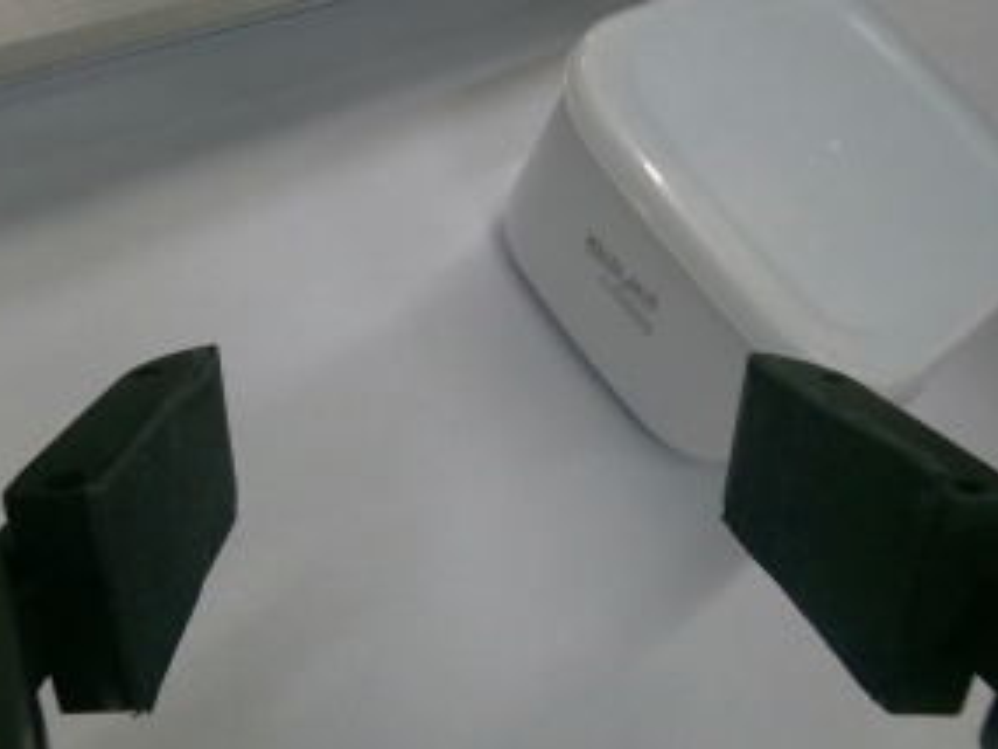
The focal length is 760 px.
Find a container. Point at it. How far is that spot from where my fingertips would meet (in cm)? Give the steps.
Where the fingertips would meet: at (464, 387), depth ~ 10.8 cm
Container: at (772, 201), depth ~ 17.5 cm
Ahead = object depth - fingertip depth = 17.5 - 10.8 = 6.7 cm
Right of the fingertips ~ 7.4 cm
Down from the fingertips ~ -4.6 cm
Distance = sqrt(ahead**2 + right**2 + down**2) = sqrt(6.7**2 + 7.4**2 + (-4.6)**2) = 11.0 cm
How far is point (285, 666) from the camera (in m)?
0.164
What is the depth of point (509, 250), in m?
0.231
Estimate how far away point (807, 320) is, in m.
0.162
